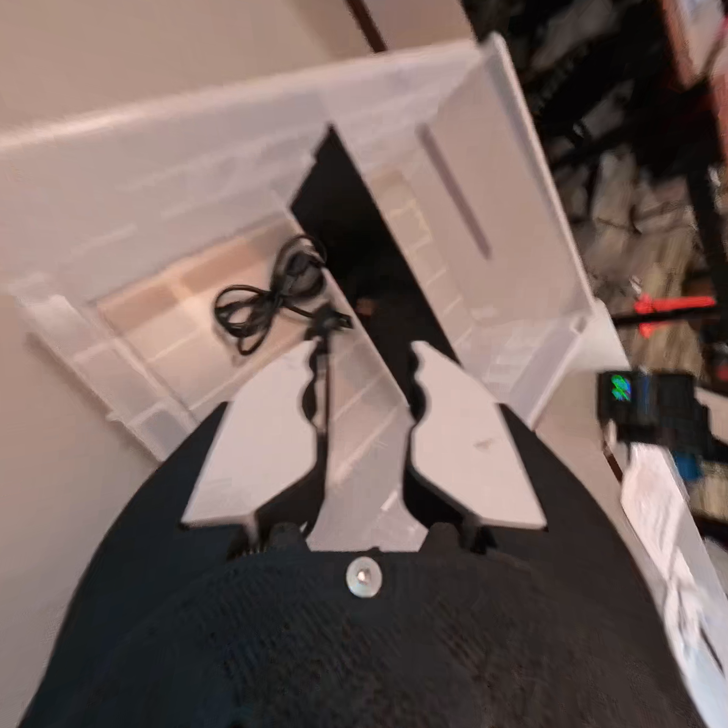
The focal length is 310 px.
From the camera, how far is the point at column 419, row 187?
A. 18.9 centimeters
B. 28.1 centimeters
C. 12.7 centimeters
B
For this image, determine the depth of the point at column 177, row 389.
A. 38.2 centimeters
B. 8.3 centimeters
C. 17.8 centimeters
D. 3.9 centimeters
C
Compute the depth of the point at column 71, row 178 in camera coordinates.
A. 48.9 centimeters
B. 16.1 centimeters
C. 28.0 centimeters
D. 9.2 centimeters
D
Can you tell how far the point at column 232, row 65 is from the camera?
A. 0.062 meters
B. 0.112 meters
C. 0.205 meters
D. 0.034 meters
C
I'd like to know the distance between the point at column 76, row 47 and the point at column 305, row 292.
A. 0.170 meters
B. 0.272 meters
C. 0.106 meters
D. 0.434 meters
A
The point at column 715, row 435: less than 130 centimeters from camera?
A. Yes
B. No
B
